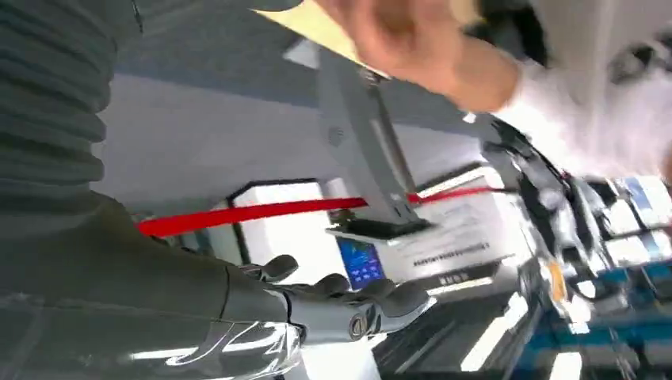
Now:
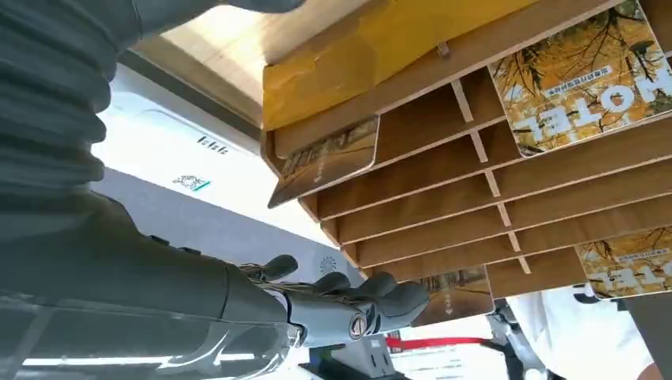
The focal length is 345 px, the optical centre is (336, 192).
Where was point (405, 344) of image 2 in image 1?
[423, 199]
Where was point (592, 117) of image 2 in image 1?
out of view
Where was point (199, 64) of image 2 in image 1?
out of view
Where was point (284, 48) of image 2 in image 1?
out of view
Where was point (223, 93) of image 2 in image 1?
out of view
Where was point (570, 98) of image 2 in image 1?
out of view
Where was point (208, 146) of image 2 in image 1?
out of view
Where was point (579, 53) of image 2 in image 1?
out of view
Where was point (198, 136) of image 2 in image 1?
out of view
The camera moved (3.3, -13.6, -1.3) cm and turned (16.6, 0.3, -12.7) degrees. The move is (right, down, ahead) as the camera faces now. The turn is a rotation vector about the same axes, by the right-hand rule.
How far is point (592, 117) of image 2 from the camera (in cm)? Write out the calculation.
Match in image 1: out of view, so can't triangulate
Estimated depth ≈ 13.4 cm
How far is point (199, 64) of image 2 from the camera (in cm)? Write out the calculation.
Match in image 1: out of view, so can't triangulate
Estimated depth ≈ 20.7 cm
